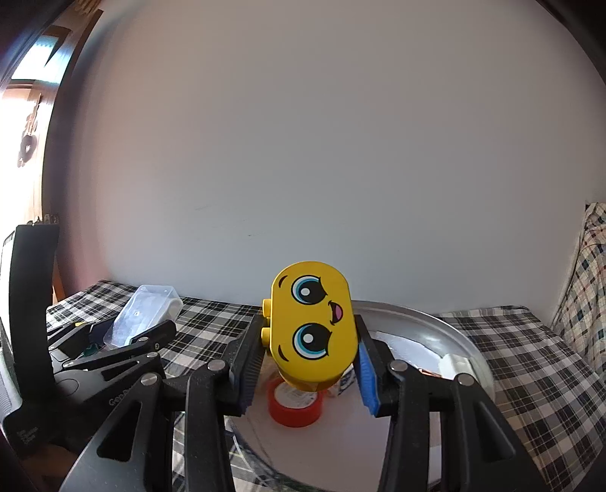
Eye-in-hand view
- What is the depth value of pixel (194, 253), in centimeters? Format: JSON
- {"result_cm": 44.1}
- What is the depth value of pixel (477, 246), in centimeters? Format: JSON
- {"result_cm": 35.4}
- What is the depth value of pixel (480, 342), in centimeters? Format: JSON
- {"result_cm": 28.8}
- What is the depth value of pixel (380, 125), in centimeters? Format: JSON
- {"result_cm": 32.7}
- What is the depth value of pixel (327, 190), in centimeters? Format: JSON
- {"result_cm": 37.3}
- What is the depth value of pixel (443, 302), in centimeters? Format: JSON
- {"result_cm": 39.3}
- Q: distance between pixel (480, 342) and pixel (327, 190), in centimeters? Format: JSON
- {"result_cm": 36.8}
